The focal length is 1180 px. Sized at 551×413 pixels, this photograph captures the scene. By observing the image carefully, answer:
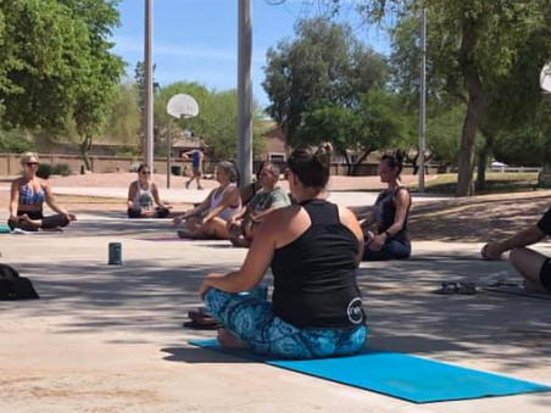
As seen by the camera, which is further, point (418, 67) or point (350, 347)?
point (418, 67)

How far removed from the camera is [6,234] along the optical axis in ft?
64.2

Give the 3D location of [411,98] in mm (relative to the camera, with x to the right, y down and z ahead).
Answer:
(5482, -4380, 47322)

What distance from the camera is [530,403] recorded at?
20.4ft

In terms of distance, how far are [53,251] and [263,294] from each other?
8.79 meters

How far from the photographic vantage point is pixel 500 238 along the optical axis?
753 inches

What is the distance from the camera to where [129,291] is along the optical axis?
38.0 feet

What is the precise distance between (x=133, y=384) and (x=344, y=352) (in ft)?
4.94

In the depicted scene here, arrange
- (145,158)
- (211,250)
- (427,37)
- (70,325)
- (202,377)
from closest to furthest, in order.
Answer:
(202,377) → (70,325) → (211,250) → (145,158) → (427,37)

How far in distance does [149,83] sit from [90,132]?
18.3 metres

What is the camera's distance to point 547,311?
10.2m

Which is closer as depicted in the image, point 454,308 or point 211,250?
point 454,308

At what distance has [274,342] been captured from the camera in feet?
24.4

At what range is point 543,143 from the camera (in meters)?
74.2

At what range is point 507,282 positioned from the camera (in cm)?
1213

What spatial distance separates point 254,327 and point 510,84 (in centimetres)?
3548

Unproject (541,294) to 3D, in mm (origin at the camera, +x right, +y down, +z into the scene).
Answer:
(2565, 846, 11185)

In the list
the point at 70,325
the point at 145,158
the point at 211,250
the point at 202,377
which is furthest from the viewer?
the point at 145,158

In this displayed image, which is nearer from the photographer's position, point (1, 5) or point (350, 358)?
point (350, 358)

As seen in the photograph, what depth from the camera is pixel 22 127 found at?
127 ft

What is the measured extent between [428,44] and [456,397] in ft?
107

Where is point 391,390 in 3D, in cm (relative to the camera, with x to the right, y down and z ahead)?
(65, 102, 649)

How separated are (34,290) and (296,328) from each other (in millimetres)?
4509
